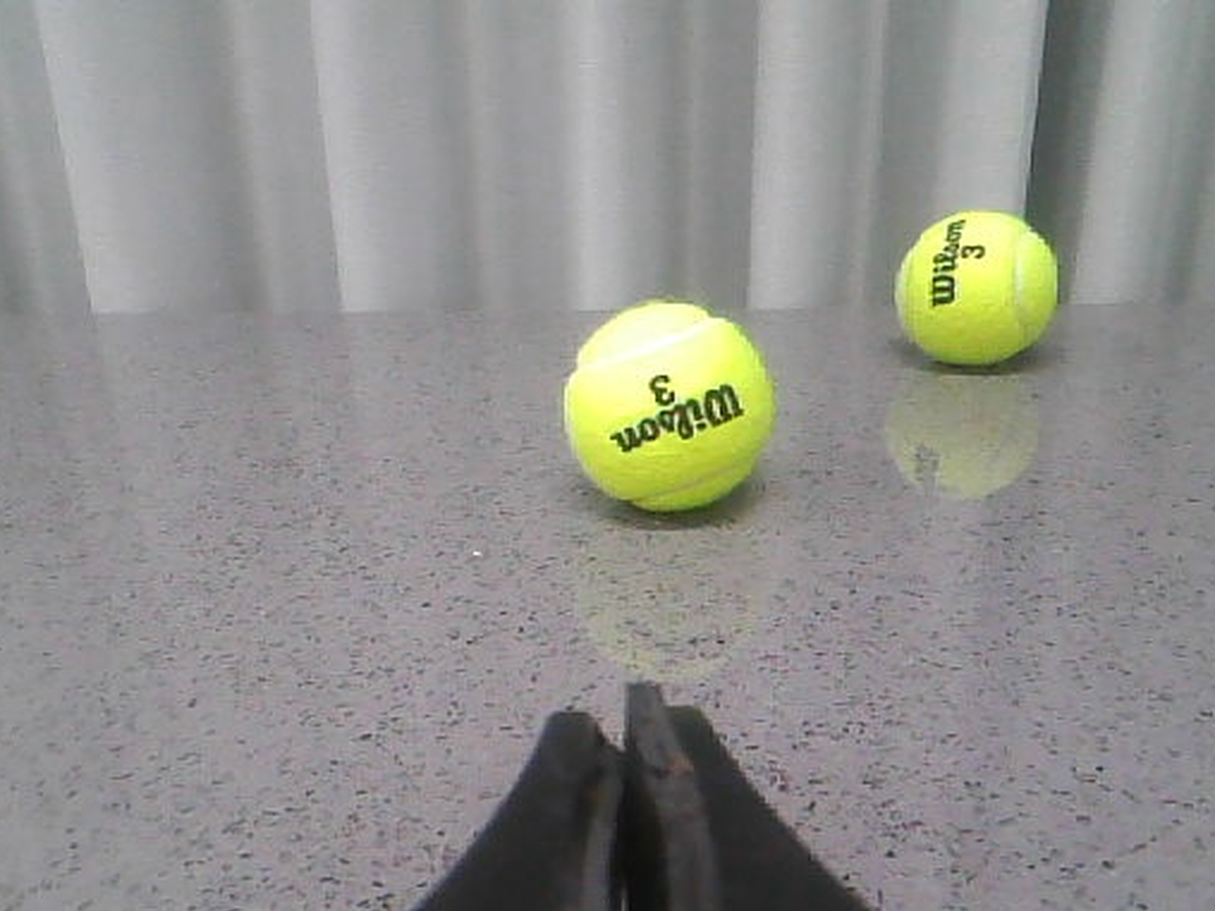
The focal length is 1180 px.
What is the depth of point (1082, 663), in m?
0.293
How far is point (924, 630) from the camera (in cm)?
31.0
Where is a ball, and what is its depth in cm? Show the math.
Location: (977, 288)
Opposite edges: (895, 288), (1055, 288)
Span in pixels = 1055 - 895 = 160 px
Actual span: about 6.5 cm
Distance from the camera = focal length * actual span / span in pixels = 1180 * 6.5 / 160 = 47.9 cm
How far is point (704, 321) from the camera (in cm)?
36.7
